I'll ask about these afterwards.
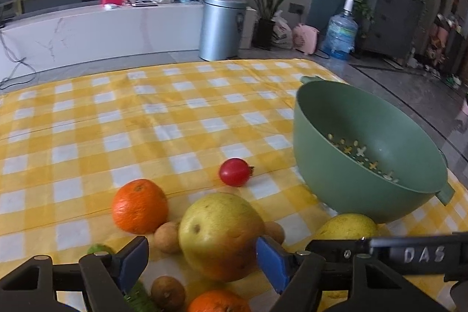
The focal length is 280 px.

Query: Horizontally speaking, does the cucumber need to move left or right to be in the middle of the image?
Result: Right
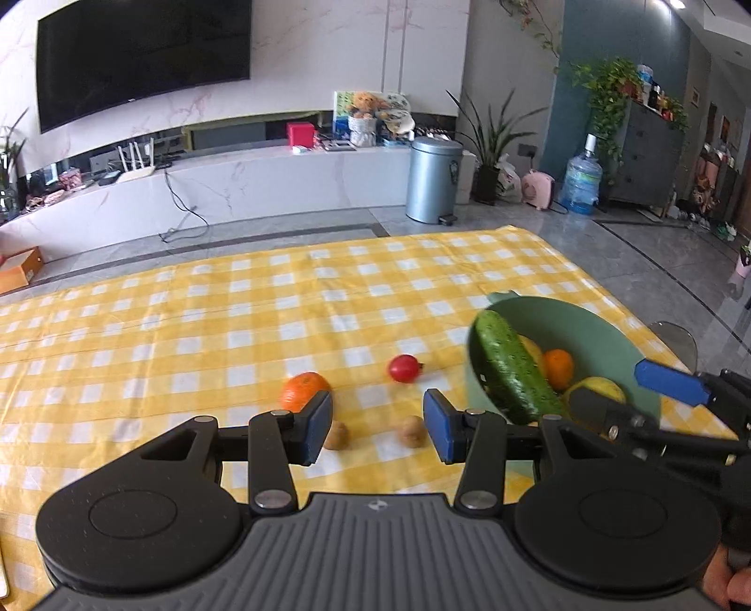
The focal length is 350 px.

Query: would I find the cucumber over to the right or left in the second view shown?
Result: Right
